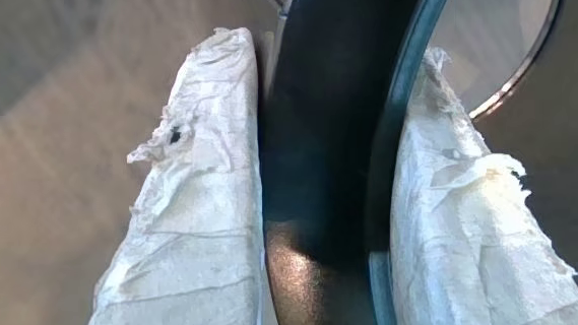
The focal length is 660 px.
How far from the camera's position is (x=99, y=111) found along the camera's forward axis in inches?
21.52

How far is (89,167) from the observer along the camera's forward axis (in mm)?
568

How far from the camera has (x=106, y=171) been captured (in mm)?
572

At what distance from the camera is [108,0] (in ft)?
1.665

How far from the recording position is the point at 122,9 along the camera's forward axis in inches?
20.17

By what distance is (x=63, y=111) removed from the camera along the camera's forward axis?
0.542 metres

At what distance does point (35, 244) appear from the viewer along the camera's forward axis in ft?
1.939

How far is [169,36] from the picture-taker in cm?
52.8
